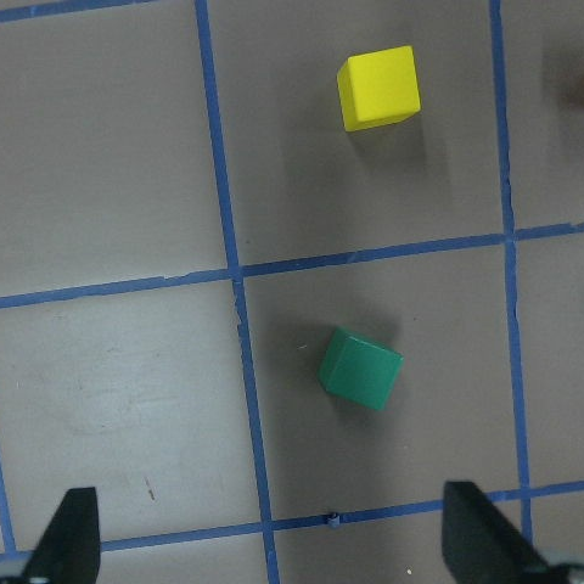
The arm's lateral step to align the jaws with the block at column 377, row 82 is 10 cm right.
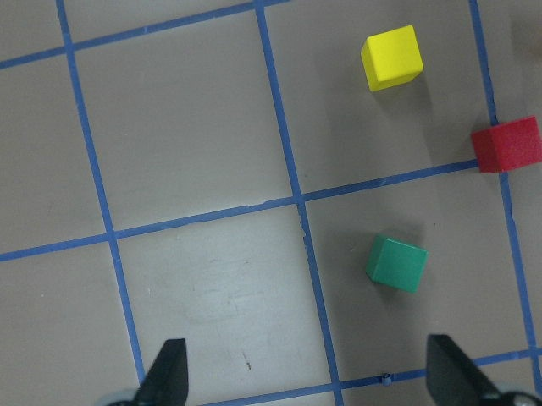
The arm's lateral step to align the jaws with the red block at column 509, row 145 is 23 cm right.
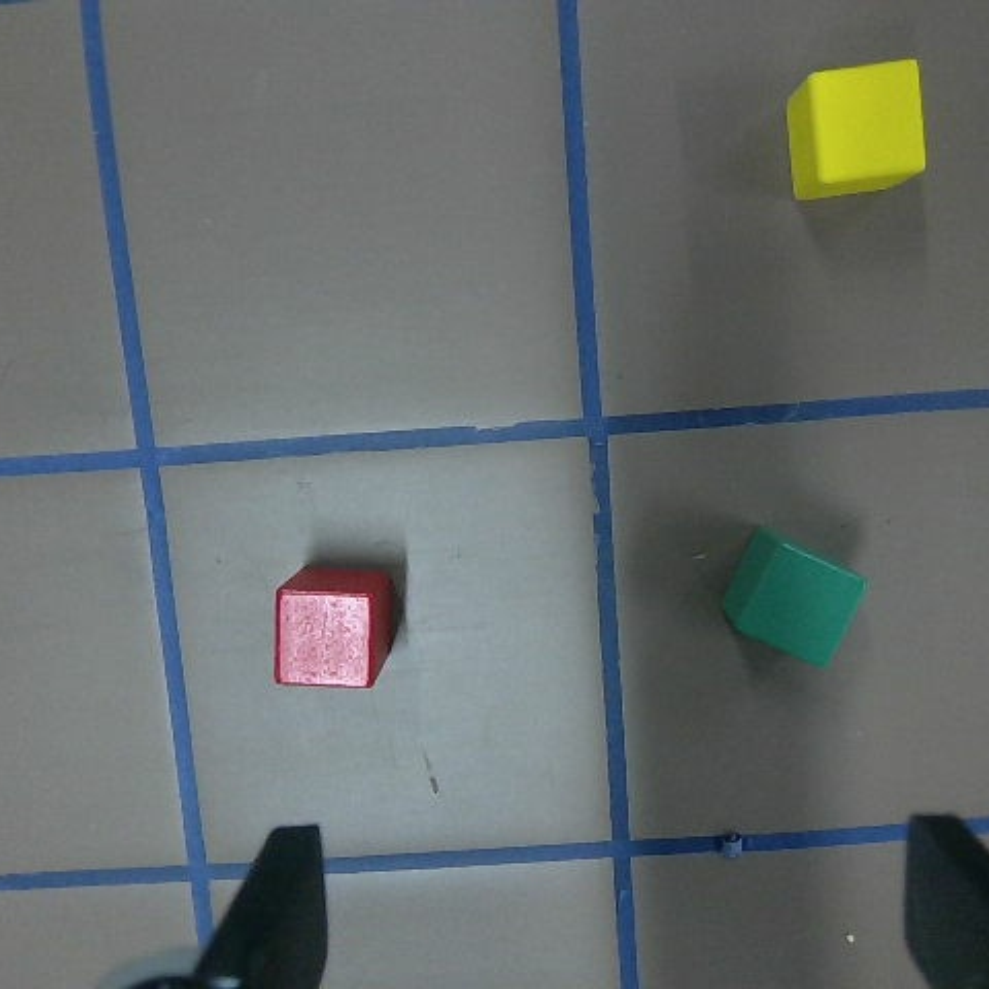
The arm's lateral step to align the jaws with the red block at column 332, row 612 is 11 cm left.
